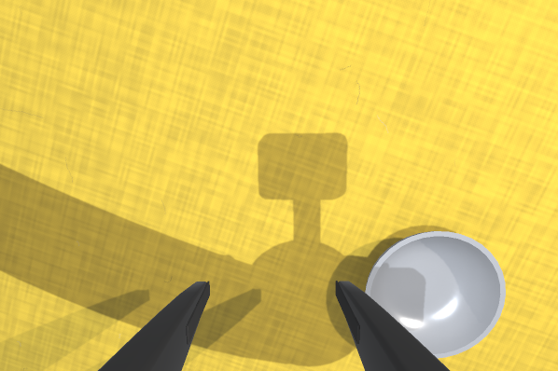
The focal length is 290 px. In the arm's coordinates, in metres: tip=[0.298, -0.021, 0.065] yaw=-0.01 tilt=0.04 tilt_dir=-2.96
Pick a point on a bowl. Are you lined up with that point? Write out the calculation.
Bowl: at (439, 289)
Going straight down, the gripper lands at: (275, 252)
Gap right in the image ~ 0.108 m
Gap up in the image ~ -0.022 m
Image right, in the arm's axes = (cos(yaw), sin(yaw)) = (cos(-0.01), sin(-0.01)) = (1.000, -0.010)
Image up, in the arm's axes = (-sin(yaw), cos(yaw)) = (0.010, 1.000)
Move = gap right * image right + gap up * image up = 0.108 * (1.000, -0.010) + (-0.022) * (0.010, 1.000) = (0.108, -0.023) m
Goal = tip + move = (0.298, -0.021) + (0.108, -0.023) = (0.406, -0.044) m
Distance to move = sqrt(0.108**2 + (-0.023)**2) = 0.110 m
Lined up (within 0.02 m)? 0.110 >= 0.02, so no
